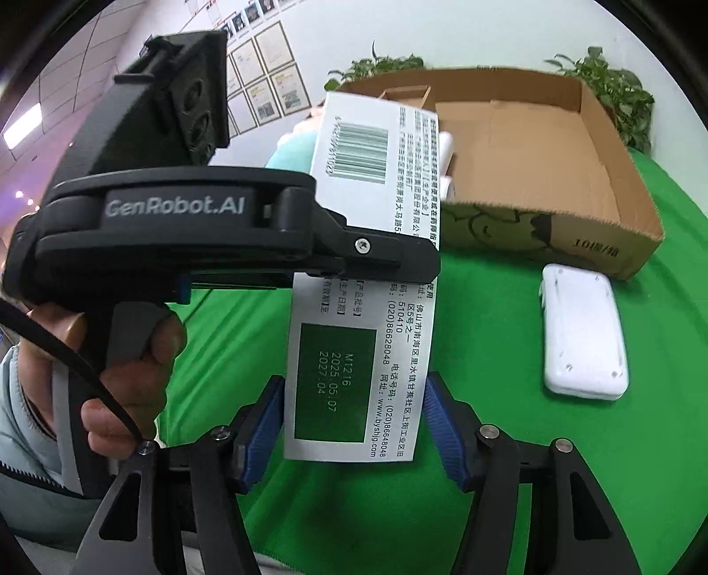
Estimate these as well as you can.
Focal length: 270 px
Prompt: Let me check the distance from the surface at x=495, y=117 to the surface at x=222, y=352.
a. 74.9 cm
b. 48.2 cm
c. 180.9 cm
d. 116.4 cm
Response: b. 48.2 cm

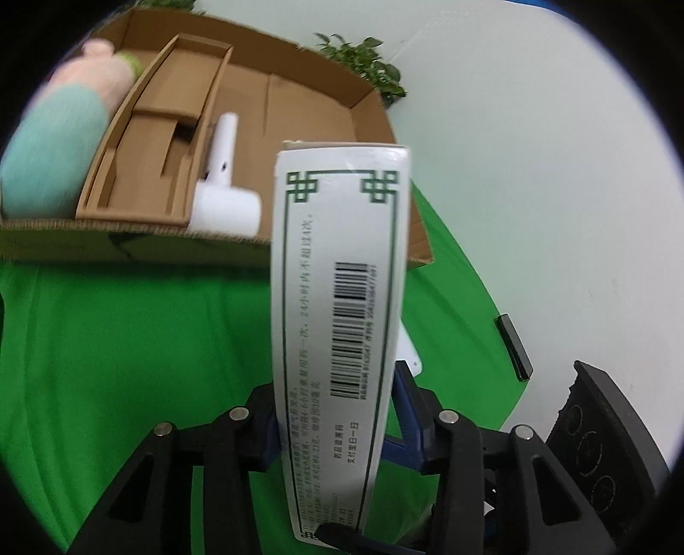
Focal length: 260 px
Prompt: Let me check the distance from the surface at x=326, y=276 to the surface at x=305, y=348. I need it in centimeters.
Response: 2.1 cm

